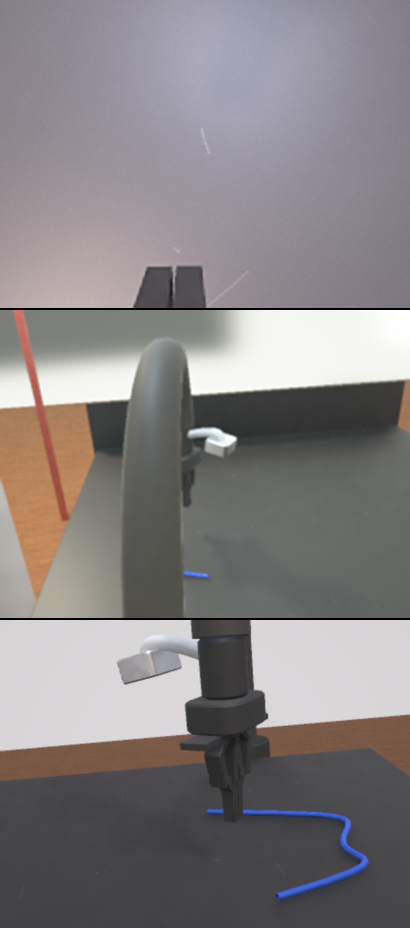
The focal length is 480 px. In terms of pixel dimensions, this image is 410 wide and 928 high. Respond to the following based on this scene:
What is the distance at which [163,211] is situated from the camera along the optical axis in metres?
0.19

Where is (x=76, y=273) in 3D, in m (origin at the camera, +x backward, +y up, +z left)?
(-0.198, -0.047, 0.051)

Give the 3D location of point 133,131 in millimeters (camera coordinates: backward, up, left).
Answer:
(-182, 9, 27)

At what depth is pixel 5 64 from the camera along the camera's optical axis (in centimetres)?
17.4

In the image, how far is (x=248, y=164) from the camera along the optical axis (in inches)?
7.36

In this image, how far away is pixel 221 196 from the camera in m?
0.19

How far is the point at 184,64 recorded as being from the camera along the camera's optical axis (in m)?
0.17

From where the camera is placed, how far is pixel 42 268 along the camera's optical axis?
0.20m

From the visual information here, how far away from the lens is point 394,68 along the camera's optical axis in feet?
0.58

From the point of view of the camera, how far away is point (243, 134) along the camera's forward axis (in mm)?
183

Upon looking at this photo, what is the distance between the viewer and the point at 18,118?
17.9 centimetres

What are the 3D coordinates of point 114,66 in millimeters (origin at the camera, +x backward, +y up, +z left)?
(-175, 33, 33)
